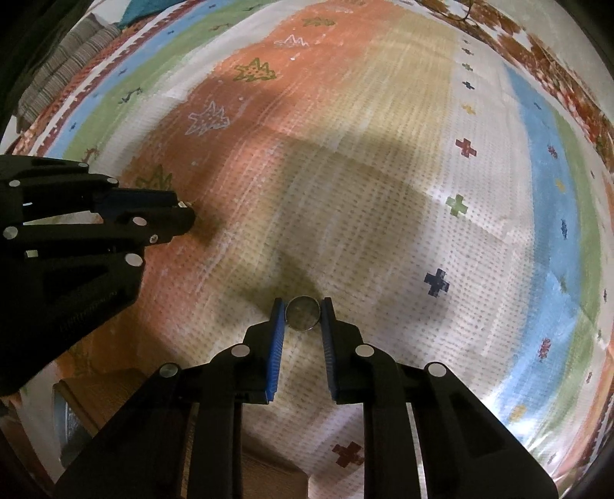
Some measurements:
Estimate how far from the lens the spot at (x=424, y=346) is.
Depth: 11.2cm.
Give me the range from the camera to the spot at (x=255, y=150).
Maybe 14.3cm.
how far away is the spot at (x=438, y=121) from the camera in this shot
Estimated at 14.8cm.
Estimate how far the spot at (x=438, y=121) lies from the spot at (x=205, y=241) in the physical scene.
They're about 19.4cm apart.
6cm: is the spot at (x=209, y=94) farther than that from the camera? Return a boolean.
true
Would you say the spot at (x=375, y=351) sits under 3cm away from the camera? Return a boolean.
false
